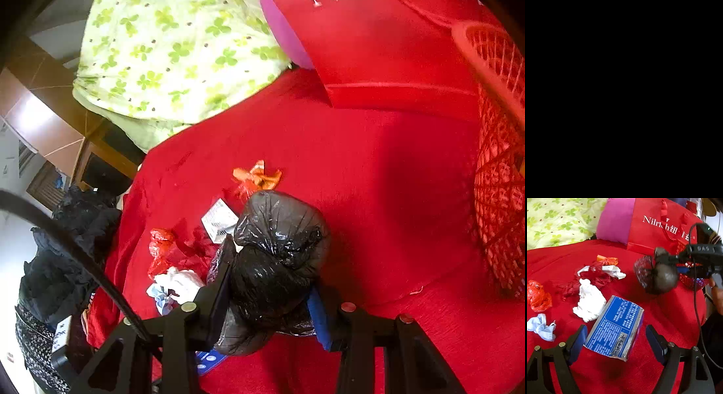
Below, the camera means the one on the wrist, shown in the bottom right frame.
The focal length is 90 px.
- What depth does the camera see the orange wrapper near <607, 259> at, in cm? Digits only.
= 27.0
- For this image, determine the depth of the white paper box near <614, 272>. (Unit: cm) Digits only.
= 21.3
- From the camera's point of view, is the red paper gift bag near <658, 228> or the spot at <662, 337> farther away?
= red paper gift bag near <658, 228>
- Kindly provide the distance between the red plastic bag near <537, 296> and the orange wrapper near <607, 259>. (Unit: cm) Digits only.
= 22.2
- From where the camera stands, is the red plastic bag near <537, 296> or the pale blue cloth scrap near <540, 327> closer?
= pale blue cloth scrap
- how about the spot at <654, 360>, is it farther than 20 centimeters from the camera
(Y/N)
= N
